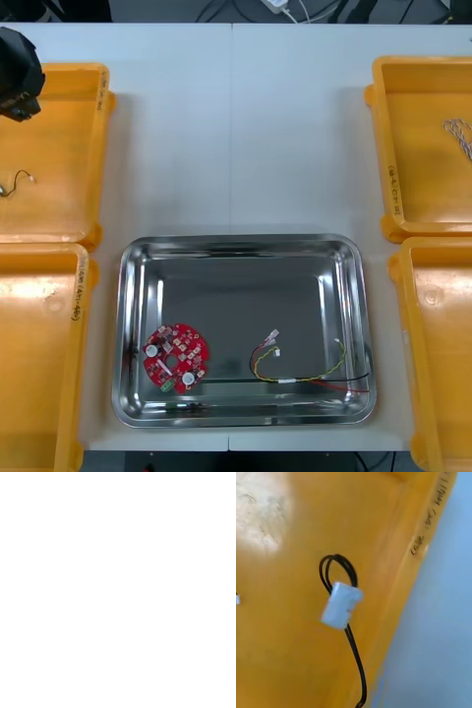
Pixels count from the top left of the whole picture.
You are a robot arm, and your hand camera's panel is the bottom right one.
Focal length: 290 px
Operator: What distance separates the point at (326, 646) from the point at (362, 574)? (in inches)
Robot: 3.2 inches
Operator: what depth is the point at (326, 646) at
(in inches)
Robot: Roughly 11.3 inches from the viewpoint.
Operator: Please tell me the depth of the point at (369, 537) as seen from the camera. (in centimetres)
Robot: Roughly 28.3 centimetres.
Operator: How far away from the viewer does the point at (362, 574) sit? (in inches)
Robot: It's about 11.2 inches away.
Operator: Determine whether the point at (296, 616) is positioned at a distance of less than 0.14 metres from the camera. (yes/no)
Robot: no
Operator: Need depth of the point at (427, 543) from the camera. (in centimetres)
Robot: Somewhere near 22.2 centimetres.
